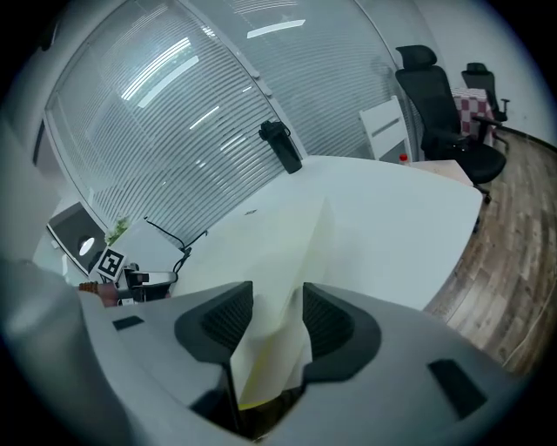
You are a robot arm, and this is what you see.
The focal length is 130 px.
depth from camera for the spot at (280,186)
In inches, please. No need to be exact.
about 18 inches
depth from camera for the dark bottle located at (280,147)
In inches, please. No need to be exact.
about 17 inches
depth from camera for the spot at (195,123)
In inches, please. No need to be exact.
about 16 inches
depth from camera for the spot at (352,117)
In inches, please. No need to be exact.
about 21 inches
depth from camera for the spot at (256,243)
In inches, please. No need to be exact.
about 6 inches
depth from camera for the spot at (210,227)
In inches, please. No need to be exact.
about 24 inches
